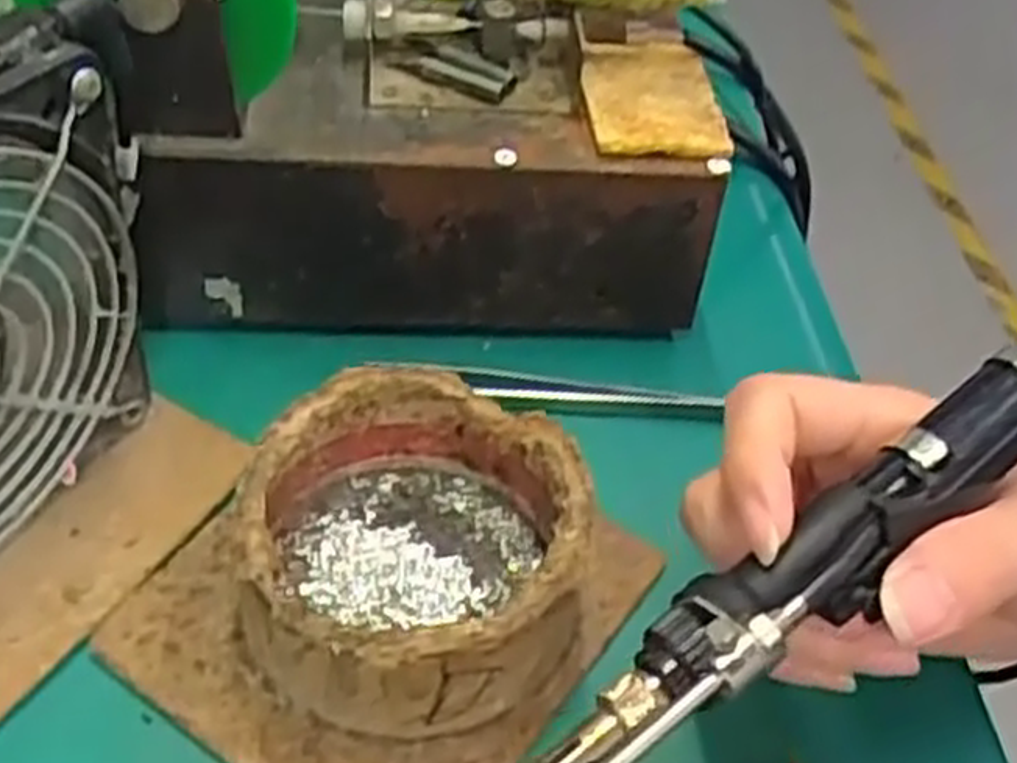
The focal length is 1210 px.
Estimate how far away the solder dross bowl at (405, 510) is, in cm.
29.5
